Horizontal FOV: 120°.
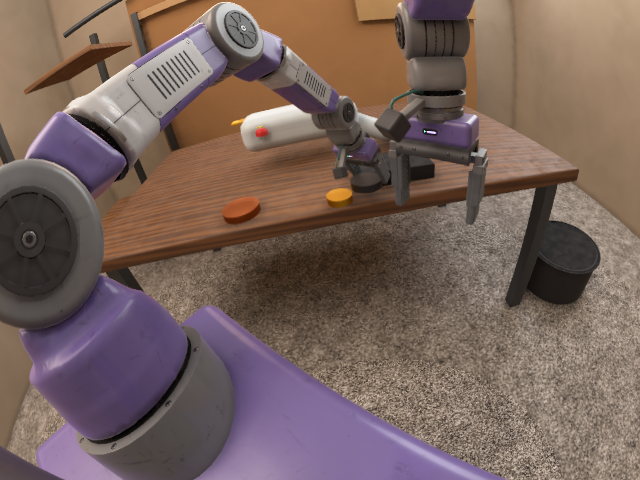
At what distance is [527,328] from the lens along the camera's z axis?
3.624 feet

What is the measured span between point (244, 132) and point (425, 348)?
1.094 meters

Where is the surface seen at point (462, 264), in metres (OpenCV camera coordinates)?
(0.761, 0.131, 1.505)

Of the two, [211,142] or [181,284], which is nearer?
[211,142]

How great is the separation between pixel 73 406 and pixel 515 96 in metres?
3.449

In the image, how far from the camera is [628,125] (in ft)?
3.858

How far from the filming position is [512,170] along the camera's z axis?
0.795m

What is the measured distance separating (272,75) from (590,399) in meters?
1.479

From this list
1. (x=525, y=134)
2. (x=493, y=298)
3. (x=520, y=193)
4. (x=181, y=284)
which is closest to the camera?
(x=493, y=298)

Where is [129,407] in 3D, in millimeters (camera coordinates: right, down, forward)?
(-123, 108, 150)

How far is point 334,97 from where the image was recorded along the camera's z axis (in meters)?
0.526

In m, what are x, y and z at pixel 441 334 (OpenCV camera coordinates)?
(0.524, 0.408, 1.203)

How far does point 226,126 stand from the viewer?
2.120 metres

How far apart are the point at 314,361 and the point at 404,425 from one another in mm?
464

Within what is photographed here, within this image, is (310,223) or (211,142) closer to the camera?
(310,223)

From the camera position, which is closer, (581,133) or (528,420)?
(528,420)

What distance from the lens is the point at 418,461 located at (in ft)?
0.519

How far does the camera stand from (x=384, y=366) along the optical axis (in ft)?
3.744

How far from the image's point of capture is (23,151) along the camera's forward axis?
1429 millimetres

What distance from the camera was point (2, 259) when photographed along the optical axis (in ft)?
0.354

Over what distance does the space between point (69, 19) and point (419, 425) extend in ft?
12.291

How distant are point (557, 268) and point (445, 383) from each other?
70.1 cm

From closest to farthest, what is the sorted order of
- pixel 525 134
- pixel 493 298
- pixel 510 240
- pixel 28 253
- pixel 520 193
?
pixel 28 253
pixel 493 298
pixel 510 240
pixel 520 193
pixel 525 134
